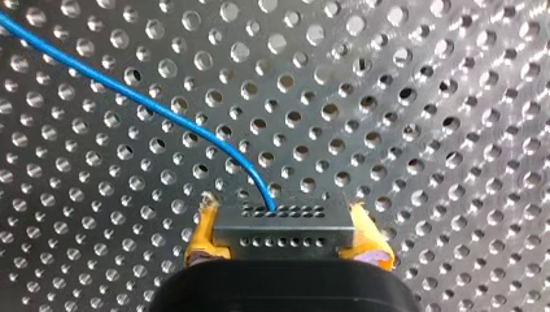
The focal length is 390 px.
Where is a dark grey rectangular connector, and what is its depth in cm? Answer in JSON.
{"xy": [304, 230], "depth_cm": 11.9}
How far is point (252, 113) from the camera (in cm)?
21.4
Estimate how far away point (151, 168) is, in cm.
23.0
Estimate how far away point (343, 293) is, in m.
0.083
